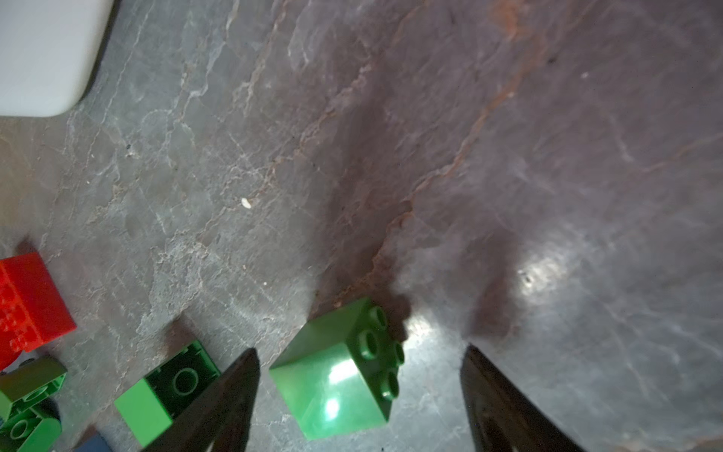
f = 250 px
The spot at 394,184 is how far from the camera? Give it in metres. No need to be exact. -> Somewhere near 0.10 m.
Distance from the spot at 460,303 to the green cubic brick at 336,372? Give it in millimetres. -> About 54 mm, straight-line.
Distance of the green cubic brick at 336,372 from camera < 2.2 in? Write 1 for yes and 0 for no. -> 0
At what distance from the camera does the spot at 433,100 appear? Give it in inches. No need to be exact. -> Around 4 in.
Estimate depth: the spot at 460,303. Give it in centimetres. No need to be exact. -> Depth: 10 cm.
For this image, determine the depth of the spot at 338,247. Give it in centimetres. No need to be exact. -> Depth: 12 cm.
